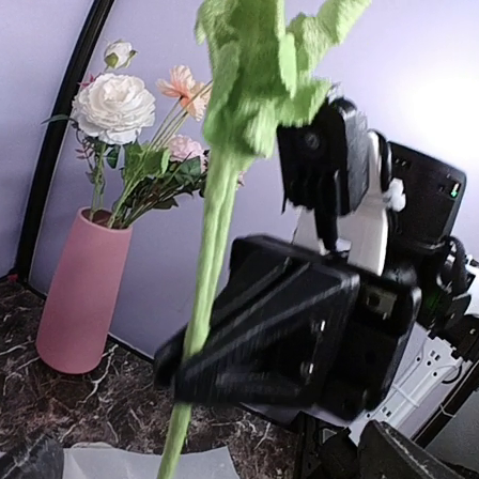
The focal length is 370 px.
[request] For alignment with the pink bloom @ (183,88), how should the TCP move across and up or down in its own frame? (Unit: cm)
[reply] Go 2.9 cm to the left and 10.7 cm up.
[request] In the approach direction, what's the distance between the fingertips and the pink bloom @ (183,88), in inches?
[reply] I'd say 15.2 in.
